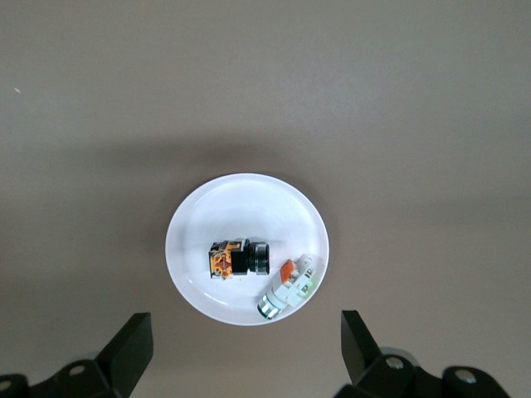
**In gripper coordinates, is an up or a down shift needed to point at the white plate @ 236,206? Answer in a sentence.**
To aim directly at the white plate @ 236,206, the end effector must shift, in its own frame, up.

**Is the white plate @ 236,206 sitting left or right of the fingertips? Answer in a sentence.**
In the photo, the white plate @ 236,206 is found to the left of the gripper.

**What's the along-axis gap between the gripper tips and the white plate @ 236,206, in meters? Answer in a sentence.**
The remaining forward travel before the fingers are even with the white plate @ 236,206 is 0.208 meters.

